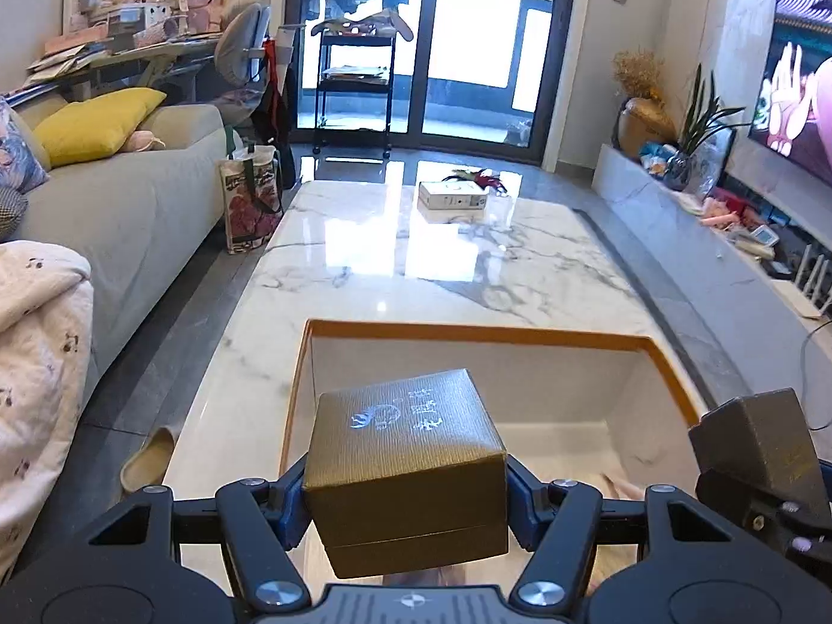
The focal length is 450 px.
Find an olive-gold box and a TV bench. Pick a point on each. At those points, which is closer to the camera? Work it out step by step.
Olive-gold box: pixel (407, 465), depth: about 11.2 cm
TV bench: pixel (708, 237), depth: about 136.3 cm
Depths: 11.2 < 136.3
Closer: olive-gold box
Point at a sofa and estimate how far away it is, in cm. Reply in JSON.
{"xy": [128, 207], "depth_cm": 81.4}
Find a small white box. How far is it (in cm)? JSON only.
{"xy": [452, 194], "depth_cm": 79.7}
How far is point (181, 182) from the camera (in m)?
1.014
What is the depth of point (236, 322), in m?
0.498
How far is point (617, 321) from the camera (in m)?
0.582
